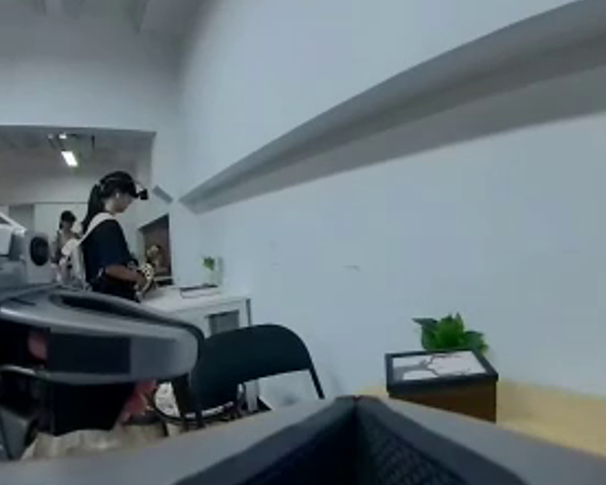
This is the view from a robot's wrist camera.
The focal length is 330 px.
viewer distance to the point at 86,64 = 263 centimeters.
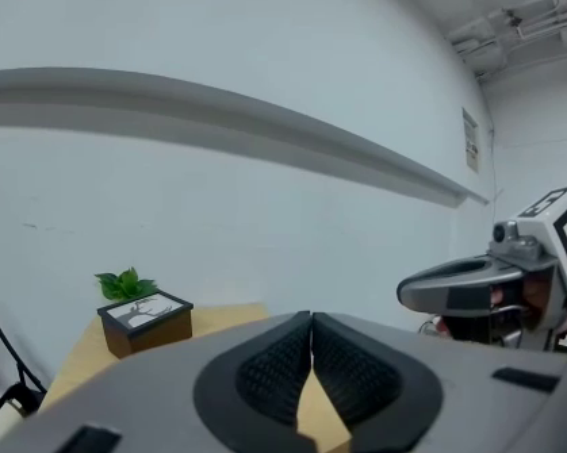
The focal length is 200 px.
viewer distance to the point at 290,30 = 62 centimeters.
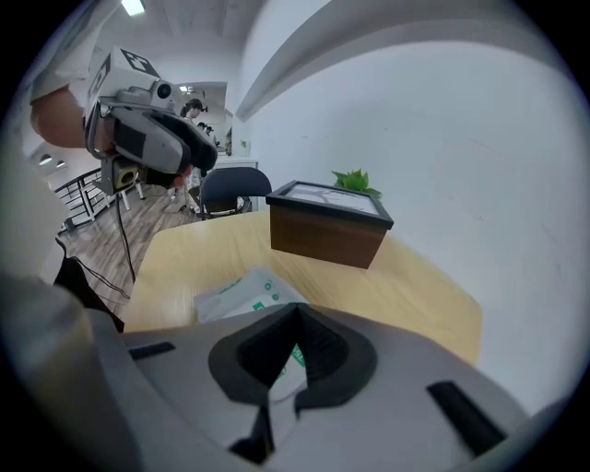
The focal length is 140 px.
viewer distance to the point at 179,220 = 161 centimeters.
